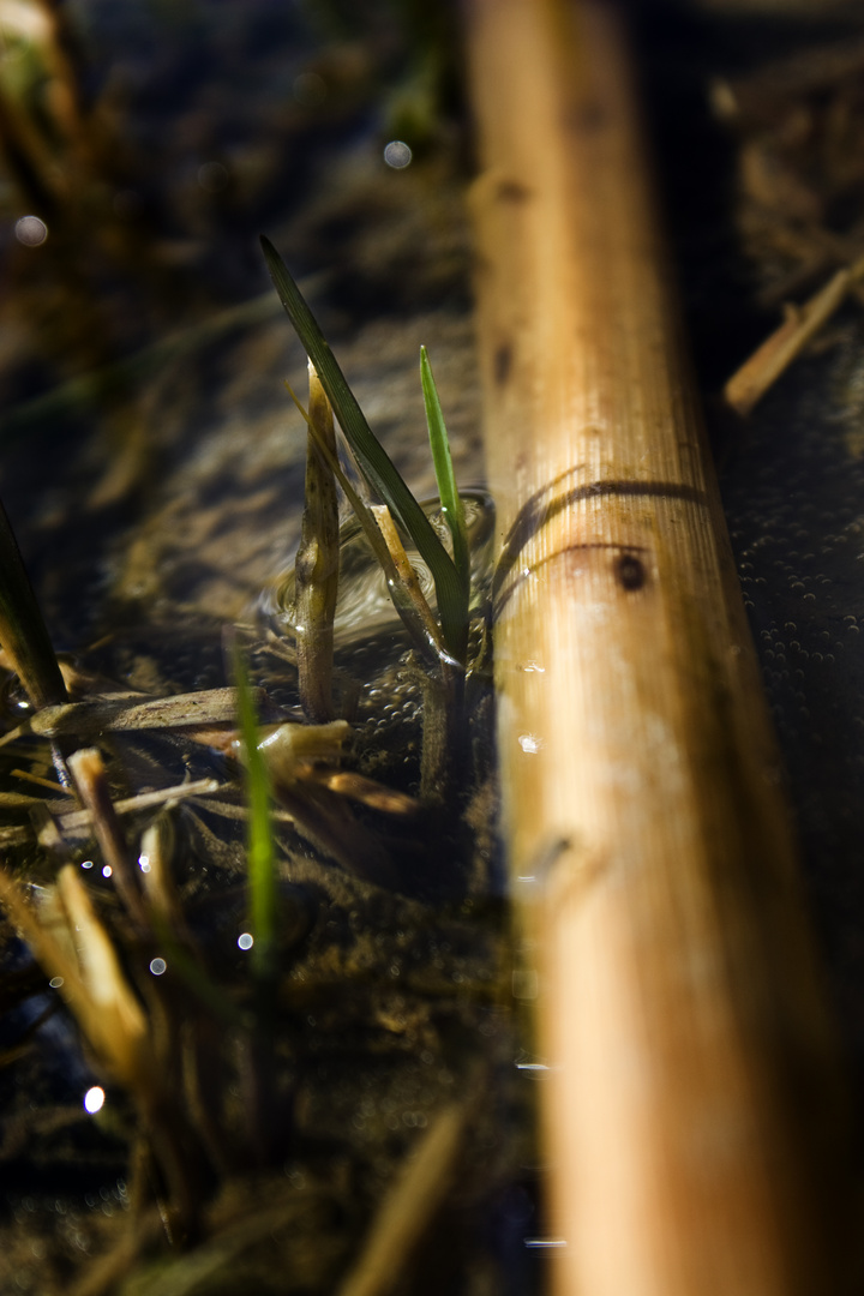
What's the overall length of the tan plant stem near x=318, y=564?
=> Approx. 2.6 cm
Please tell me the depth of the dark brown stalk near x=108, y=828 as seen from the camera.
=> Approx. 7.4 cm
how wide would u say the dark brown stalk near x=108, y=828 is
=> Approx. 0.2 cm
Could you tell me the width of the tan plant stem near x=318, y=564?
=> Approx. 0.3 cm
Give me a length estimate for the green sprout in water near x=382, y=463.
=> Approx. 3.3 cm
